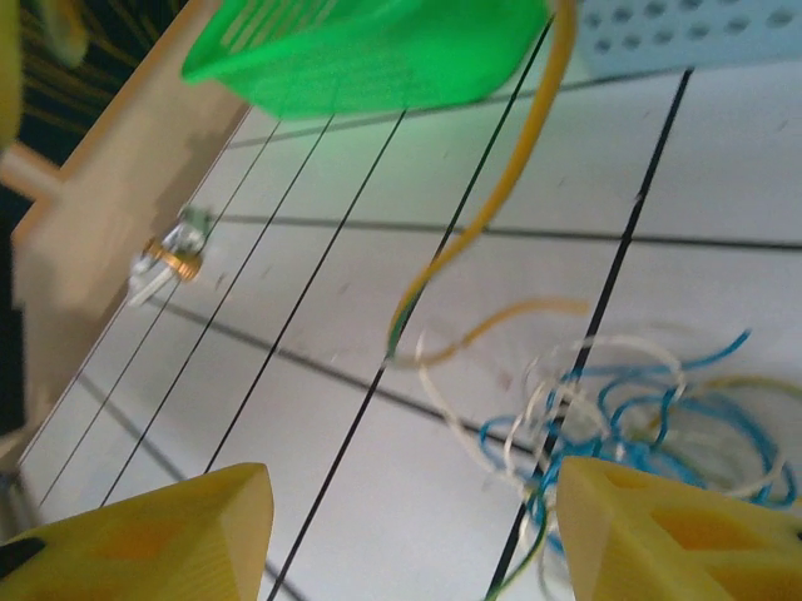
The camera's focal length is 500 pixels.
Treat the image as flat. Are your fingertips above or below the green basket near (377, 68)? In the image, the fingertips are below the green basket near (377, 68).
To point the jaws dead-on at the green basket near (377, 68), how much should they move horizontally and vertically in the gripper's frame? It's 1.8 cm left and 6.8 cm up.
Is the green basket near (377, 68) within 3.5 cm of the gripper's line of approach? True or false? False.
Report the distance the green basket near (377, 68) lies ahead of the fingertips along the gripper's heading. 28.0 cm in the pointing direction.
